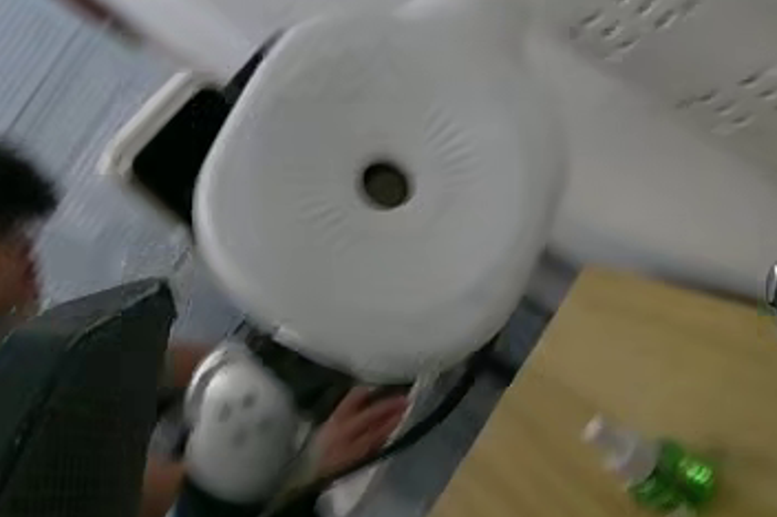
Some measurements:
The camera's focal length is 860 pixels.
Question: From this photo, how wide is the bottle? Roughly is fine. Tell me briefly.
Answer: 4 cm

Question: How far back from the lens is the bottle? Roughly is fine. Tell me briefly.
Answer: Around 49 cm.

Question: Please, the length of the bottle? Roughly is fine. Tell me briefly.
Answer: Best guess, 8 cm.

